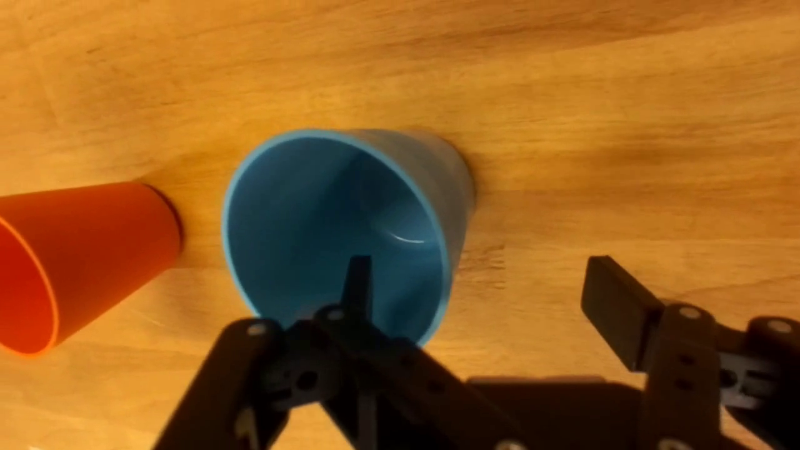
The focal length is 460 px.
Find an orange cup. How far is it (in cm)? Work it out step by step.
Location: (90, 238)
Endpoints: (79, 187), (93, 319)
Span in the image = √((93 − 79)² + (319 − 187)²) = 133 px
True span ≈ 6.7 cm
Depth = focal length × true span ÷ span in the image = 460 × 6.7 ÷ 133 = 23.2 cm
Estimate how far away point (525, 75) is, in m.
0.18
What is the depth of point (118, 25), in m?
0.24
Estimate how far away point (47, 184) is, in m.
0.30
